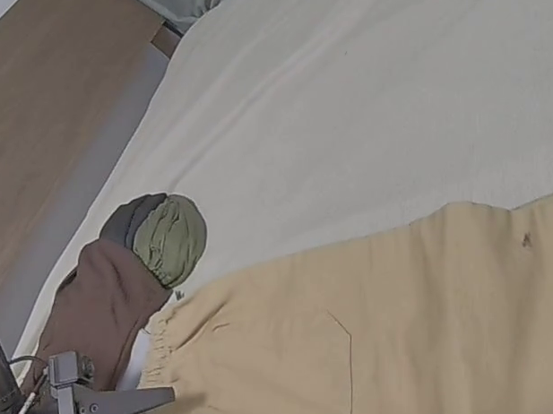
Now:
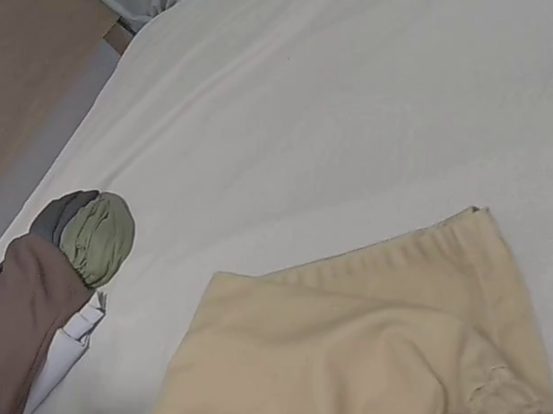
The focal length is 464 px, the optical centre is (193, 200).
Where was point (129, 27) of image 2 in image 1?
[175, 29]
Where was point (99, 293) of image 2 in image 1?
[177, 292]
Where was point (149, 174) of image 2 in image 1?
[214, 175]
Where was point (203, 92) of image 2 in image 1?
[262, 91]
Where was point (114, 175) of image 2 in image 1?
[179, 177]
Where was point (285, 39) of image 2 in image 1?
[339, 34]
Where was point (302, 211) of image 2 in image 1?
[376, 203]
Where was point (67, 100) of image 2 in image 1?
[121, 106]
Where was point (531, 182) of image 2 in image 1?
out of view
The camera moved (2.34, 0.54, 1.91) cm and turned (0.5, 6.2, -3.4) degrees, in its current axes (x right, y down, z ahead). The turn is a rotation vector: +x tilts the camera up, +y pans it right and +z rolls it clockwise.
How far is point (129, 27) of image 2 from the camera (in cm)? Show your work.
Same point in image 1: (175, 29)
Lens distortion: too large to triangulate
Estimated depth ≈ 147.7 cm
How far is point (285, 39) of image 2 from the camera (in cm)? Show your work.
Same point in image 1: (339, 34)
Lens distortion: too large to triangulate
Estimated depth ≈ 60.1 cm
